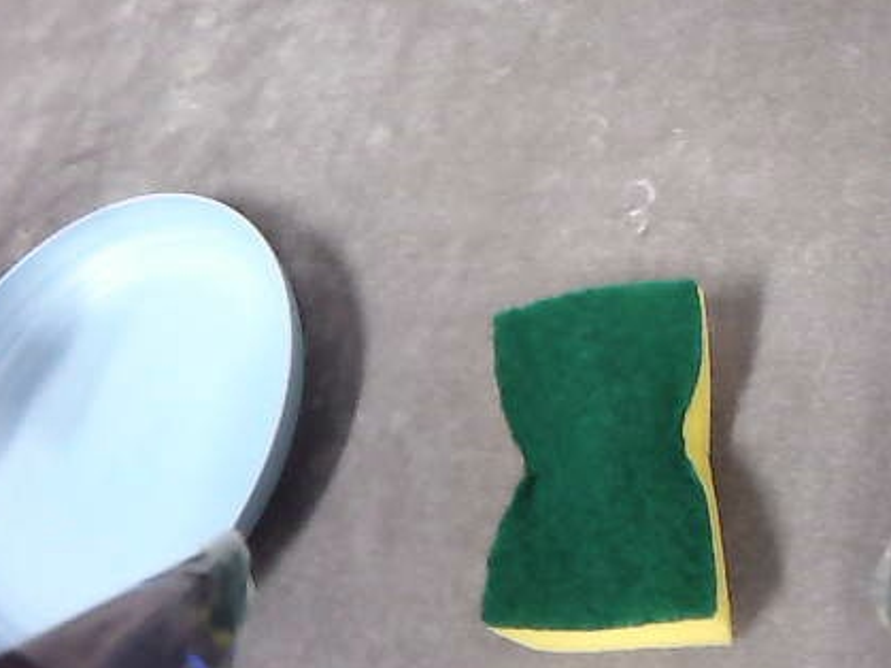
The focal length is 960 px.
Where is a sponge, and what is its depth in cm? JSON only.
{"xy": [607, 552], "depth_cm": 25.5}
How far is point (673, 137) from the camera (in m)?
0.343
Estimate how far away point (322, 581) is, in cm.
32.7
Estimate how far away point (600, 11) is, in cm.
38.2
